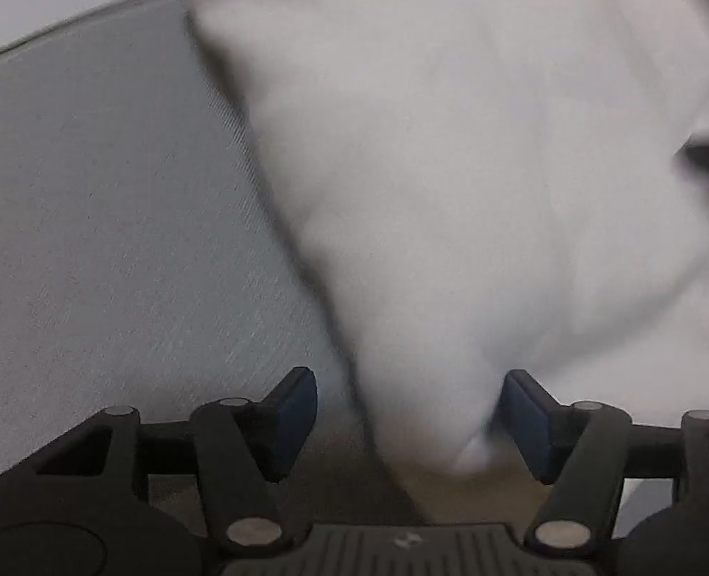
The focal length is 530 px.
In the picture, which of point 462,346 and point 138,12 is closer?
point 462,346

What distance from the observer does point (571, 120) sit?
0.584 feet

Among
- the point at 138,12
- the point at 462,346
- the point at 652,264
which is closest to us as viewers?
the point at 462,346

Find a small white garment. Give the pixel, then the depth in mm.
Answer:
(462, 147), 159 mm

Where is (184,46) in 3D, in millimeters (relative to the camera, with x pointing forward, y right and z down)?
(196, -73, -98)

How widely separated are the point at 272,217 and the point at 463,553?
144mm

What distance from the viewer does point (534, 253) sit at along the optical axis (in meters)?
0.15

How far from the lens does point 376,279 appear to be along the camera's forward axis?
0.15m

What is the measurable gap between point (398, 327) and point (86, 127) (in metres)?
0.14

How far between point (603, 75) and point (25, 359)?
9.47 inches

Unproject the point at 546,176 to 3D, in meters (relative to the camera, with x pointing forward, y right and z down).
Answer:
(0.168, 0.065, -0.038)

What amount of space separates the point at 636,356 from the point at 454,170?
0.303ft

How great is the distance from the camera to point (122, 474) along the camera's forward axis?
76 millimetres

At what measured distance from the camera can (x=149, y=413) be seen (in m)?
0.16

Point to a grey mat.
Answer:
(39, 241)

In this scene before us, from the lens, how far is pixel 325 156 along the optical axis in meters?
0.16

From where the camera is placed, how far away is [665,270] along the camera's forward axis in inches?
6.59

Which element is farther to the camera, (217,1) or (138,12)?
(138,12)

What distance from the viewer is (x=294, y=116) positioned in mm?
159
